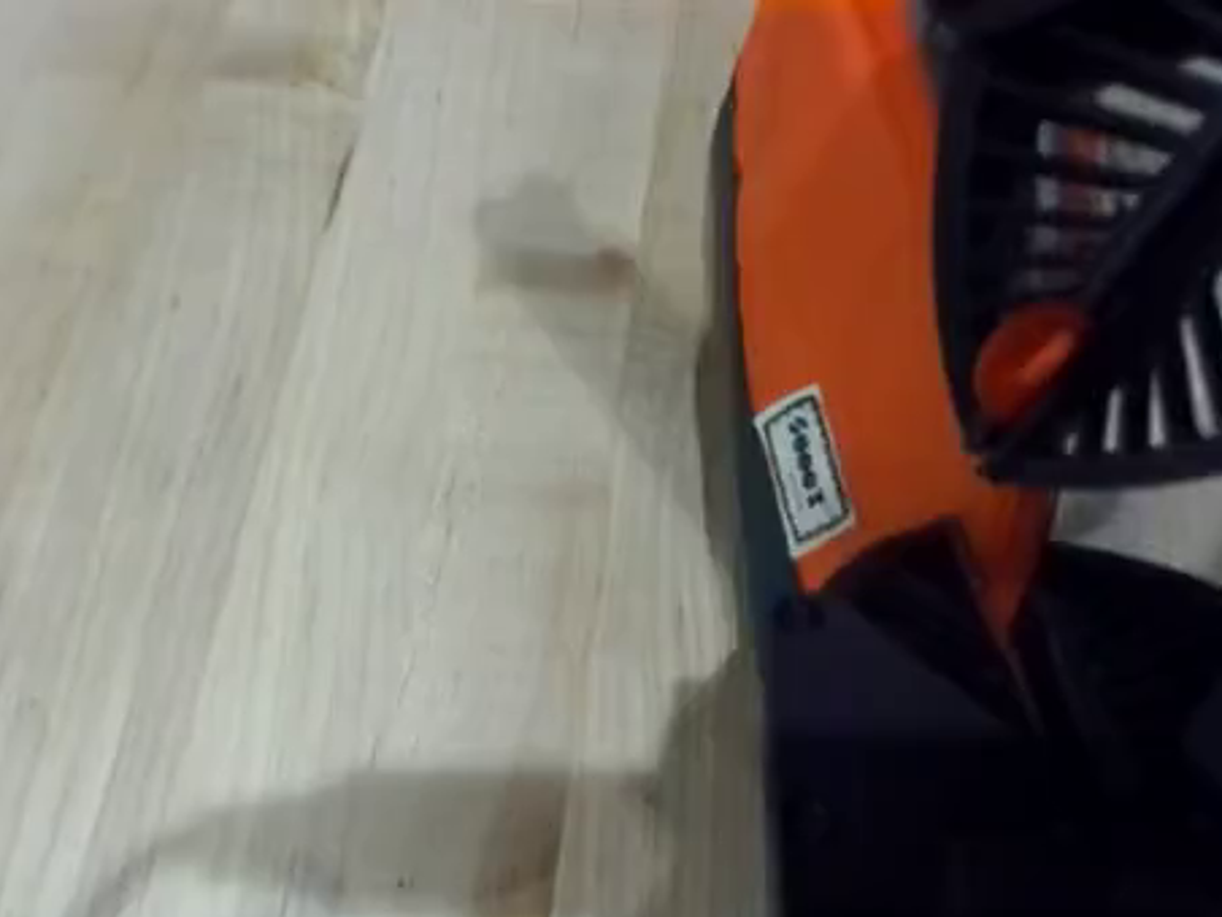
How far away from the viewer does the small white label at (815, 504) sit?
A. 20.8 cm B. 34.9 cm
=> A.
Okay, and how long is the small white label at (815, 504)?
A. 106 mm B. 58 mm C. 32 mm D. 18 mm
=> C.
